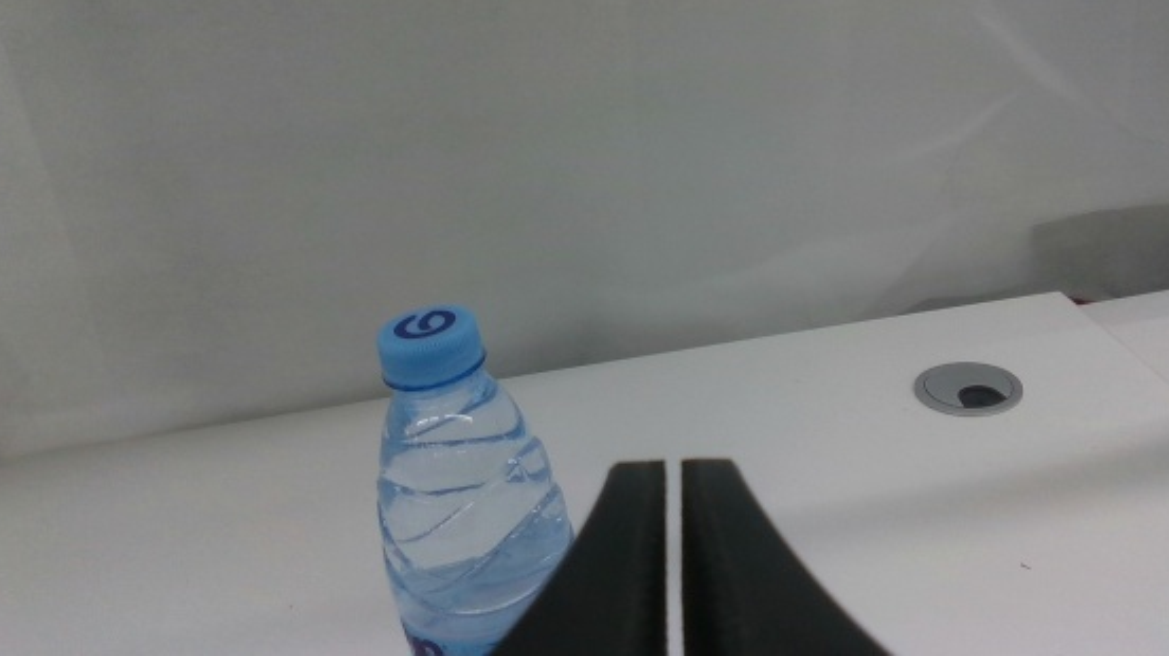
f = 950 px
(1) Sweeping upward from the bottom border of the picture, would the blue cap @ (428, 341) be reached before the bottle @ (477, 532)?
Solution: No.
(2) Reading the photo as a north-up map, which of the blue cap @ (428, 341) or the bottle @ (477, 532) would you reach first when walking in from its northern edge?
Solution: The blue cap.
